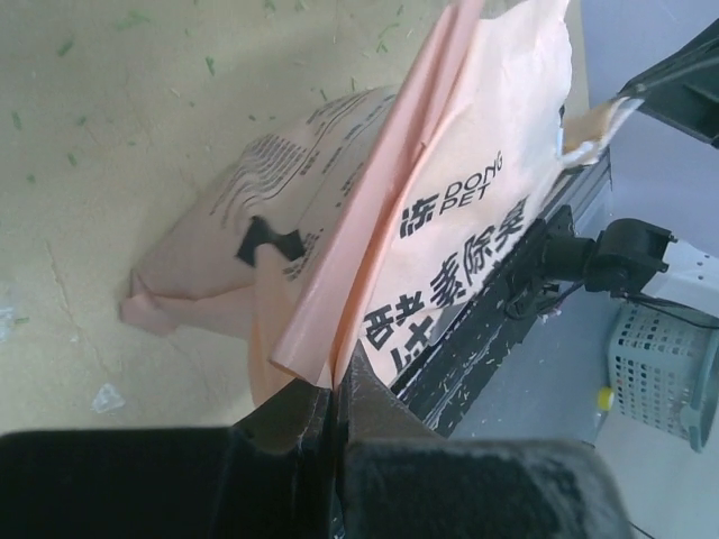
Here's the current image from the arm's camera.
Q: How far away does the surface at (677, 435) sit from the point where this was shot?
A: 34.6 in.
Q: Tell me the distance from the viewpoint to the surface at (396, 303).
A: 5.6 in.
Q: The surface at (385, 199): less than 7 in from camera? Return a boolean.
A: True
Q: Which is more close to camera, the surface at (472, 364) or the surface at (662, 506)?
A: The surface at (472, 364).
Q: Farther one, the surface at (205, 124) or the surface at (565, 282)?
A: The surface at (565, 282).
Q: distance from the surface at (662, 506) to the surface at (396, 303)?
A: 113.9 in.
